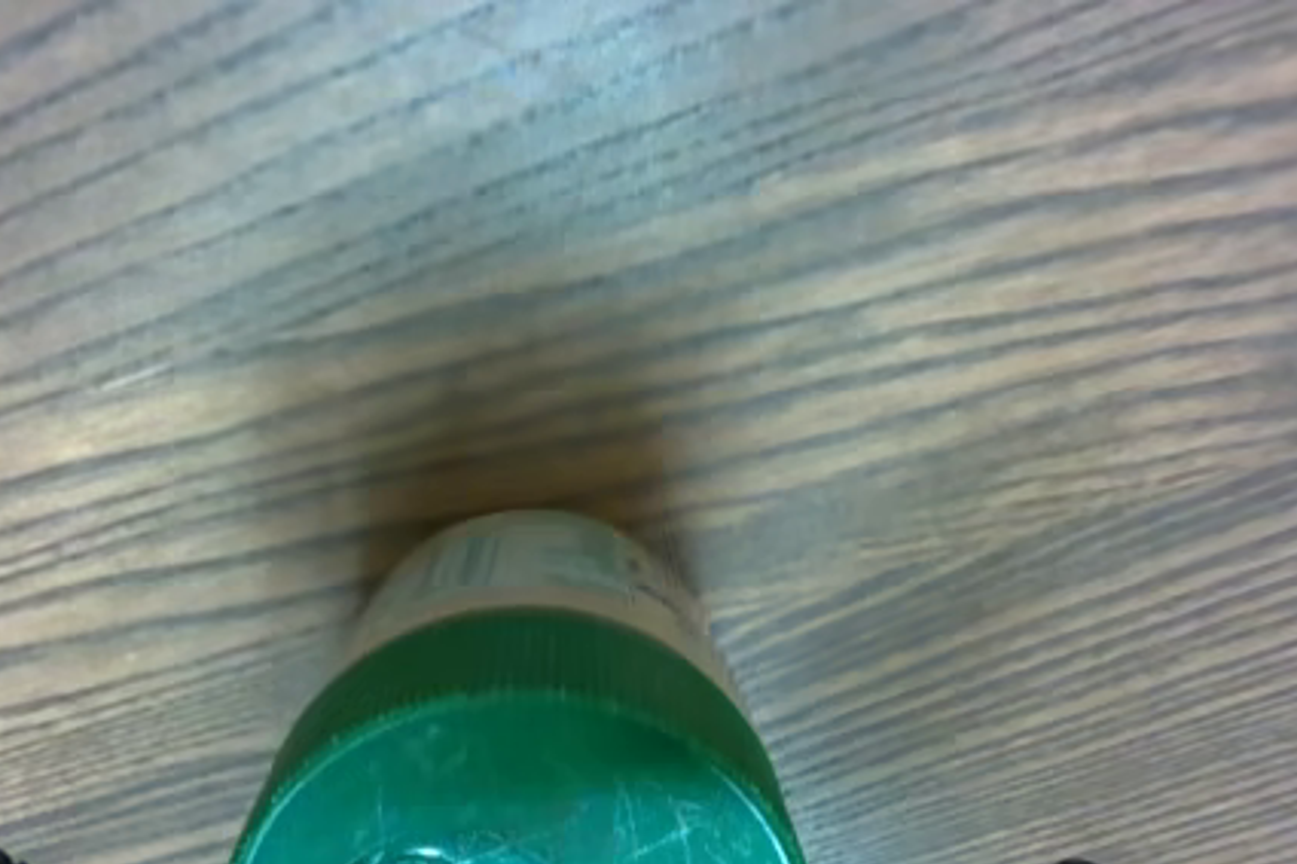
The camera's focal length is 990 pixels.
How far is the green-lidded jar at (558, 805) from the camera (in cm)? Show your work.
Real size: about 5.4 cm
Edge pixels: (257, 805), (782, 805)
Size in the image = 782 - 257 = 525 px
Distance from the camera = focal length * real size / size in the image = 990 * 5.4 / 525 = 10.2 cm
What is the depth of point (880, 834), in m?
0.196
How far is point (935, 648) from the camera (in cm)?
18.6
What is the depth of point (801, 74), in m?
0.162
